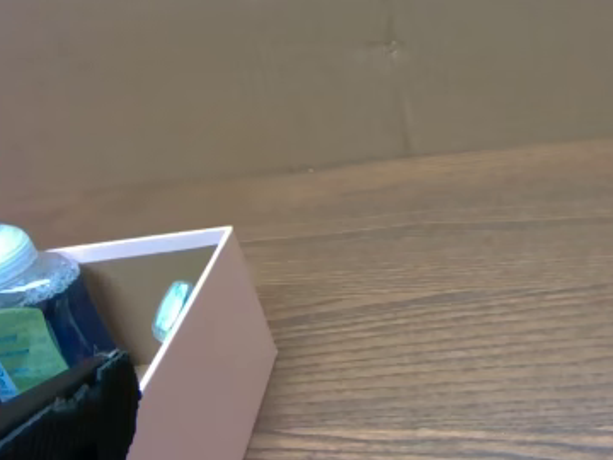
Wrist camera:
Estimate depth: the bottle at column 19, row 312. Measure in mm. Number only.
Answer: 315
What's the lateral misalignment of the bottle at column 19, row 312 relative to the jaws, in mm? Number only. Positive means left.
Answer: 215
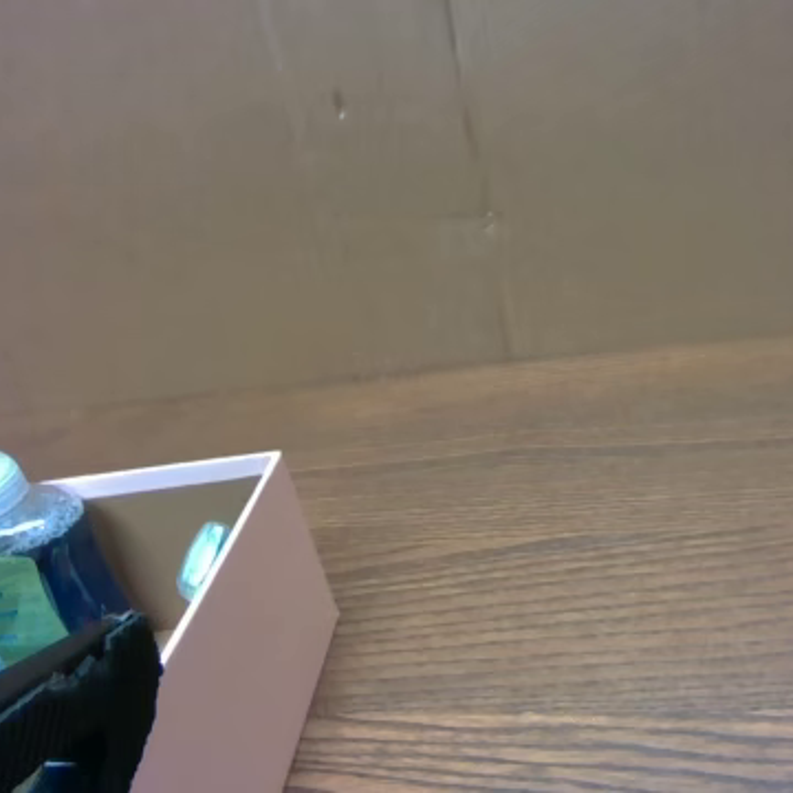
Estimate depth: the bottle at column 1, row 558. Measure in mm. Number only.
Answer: 314
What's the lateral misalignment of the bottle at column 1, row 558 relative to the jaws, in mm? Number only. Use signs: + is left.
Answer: 217
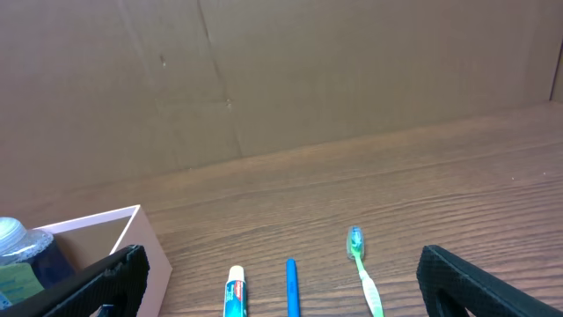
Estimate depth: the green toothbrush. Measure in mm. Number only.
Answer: 324
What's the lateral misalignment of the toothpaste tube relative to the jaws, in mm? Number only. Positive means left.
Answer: 46
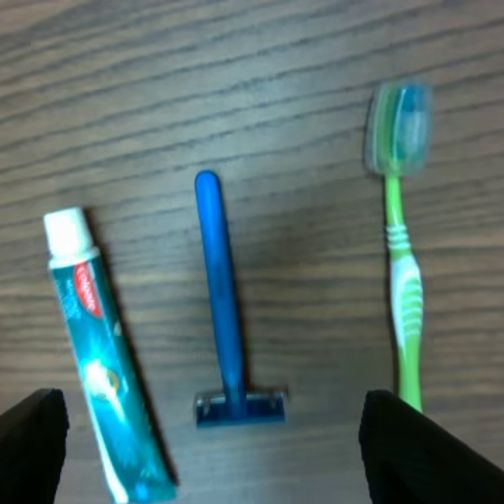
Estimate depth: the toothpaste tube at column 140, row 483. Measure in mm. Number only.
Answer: 214
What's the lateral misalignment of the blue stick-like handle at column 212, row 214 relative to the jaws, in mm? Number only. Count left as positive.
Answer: -2
